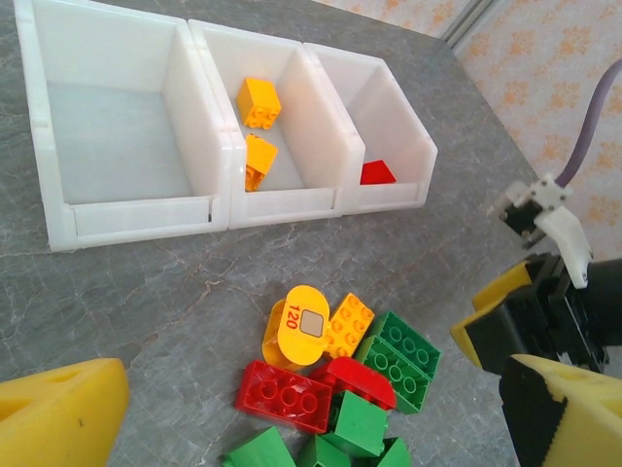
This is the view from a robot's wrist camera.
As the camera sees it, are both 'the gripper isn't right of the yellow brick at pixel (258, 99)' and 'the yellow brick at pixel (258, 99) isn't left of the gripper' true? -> no
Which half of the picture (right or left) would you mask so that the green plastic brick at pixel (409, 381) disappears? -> right
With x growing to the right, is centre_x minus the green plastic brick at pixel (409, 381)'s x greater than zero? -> no
